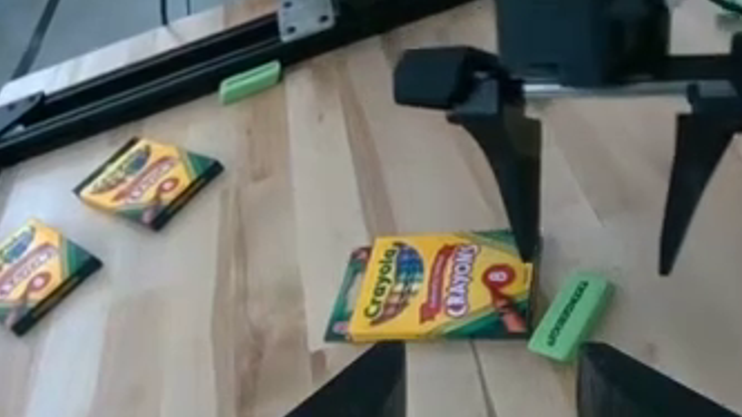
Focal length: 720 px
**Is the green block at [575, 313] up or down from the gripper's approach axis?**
down

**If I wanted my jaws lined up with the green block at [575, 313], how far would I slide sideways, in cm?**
right: 6.3 cm

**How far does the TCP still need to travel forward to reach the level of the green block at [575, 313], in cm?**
22.4 cm

